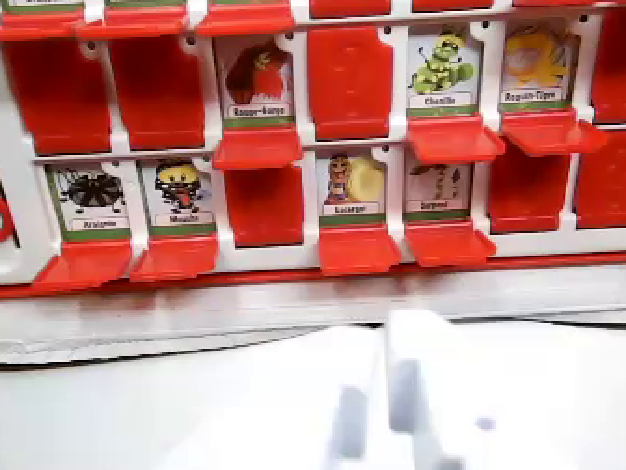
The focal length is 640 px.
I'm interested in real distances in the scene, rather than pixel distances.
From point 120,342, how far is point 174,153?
0.080 m

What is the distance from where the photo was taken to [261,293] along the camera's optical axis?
0.254 metres

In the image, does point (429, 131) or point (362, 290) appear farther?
point (362, 290)

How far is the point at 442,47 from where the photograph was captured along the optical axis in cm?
21.6

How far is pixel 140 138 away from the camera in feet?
0.733

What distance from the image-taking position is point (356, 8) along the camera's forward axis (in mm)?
208

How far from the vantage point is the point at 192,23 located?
20.3 cm

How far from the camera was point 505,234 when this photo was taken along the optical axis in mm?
245

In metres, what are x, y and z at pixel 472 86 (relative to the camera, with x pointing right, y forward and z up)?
(0.054, 0.223, 0.051)

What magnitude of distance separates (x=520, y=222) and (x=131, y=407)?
167 millimetres

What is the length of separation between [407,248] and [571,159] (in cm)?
6.6

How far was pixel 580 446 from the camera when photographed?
0.806ft

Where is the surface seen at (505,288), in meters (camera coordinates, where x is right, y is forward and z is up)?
(0.076, 0.255, -0.021)

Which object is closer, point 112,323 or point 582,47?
point 582,47

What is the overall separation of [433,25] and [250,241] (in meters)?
0.099

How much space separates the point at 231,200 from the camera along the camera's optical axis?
0.774 feet

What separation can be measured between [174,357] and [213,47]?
0.399ft

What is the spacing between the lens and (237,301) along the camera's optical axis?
9.97 inches

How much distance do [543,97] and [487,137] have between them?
0.028 metres

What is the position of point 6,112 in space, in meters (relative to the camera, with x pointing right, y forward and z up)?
(-0.102, 0.218, 0.041)

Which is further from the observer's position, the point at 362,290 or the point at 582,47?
the point at 362,290
